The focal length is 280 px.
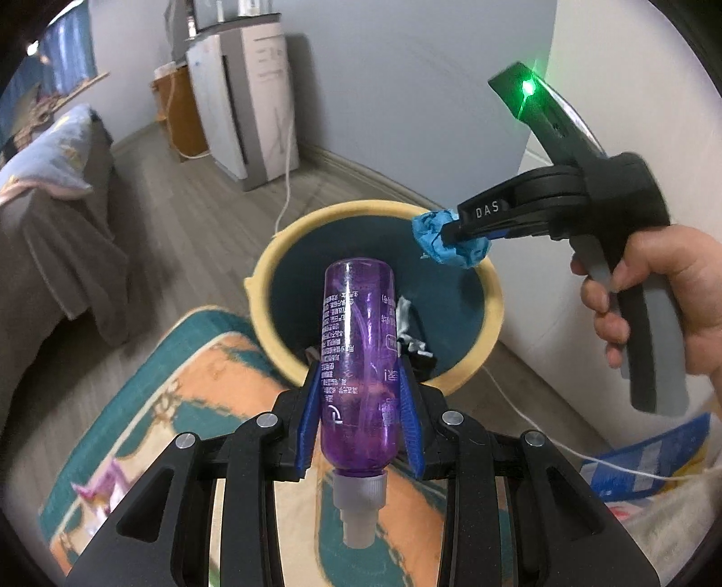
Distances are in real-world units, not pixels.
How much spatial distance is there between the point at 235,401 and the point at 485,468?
0.753 ft

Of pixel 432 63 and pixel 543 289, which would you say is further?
pixel 432 63

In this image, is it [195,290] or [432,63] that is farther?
[195,290]

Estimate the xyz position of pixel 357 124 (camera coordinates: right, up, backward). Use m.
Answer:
(-0.013, 0.494, -0.685)

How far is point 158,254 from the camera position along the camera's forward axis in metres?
0.684

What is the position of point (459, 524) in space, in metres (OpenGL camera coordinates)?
(0.019, -0.045, -0.039)

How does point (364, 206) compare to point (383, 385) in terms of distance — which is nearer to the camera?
point (383, 385)

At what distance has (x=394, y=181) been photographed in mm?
729

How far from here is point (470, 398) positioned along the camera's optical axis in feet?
1.489

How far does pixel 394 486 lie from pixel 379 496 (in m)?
0.120

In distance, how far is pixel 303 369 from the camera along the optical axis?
21.5cm

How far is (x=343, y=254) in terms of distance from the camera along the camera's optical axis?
38.0cm

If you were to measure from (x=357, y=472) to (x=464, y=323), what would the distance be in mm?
268

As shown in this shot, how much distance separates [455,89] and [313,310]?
1.682 feet

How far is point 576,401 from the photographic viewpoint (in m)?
0.403

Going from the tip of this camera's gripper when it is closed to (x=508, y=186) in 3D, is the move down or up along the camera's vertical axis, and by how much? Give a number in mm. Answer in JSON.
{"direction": "up", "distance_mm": 90}

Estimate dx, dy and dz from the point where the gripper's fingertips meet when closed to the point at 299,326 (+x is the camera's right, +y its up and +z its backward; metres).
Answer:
(-0.086, -0.005, -0.242)

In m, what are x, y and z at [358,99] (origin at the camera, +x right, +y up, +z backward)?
(-0.010, 0.539, -0.617)

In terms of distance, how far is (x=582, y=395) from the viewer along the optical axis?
1.260 feet

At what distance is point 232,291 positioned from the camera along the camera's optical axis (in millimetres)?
598

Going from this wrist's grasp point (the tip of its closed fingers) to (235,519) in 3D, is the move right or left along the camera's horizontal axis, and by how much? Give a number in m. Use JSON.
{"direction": "left", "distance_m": 0.026}

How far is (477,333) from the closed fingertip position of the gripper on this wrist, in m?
0.166

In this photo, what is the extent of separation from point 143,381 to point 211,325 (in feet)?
0.341

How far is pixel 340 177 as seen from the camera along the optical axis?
34.42 inches

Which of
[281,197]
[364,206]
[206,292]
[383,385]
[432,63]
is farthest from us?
[281,197]

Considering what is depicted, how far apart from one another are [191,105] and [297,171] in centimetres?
74.6

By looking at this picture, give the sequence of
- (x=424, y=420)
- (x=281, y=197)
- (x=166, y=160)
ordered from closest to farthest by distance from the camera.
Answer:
(x=424, y=420) < (x=281, y=197) < (x=166, y=160)
